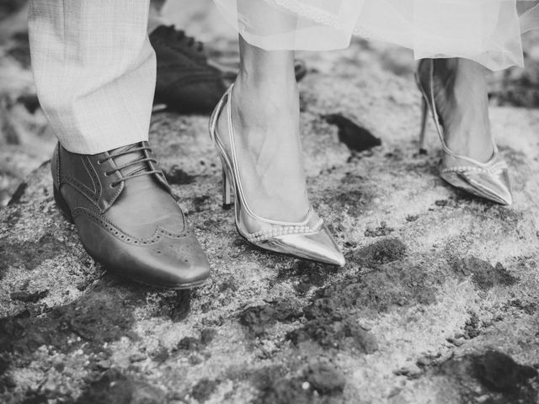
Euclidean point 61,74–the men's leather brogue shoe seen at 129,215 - 0.162 meters
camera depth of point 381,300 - 0.779 meters
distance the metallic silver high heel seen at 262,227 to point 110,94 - 0.214 meters
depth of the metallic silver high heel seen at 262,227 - 0.819 meters
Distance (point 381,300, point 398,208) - 0.182 meters
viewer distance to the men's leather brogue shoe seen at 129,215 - 0.790 meters
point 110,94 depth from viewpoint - 0.808 meters
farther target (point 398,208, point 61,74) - point 398,208
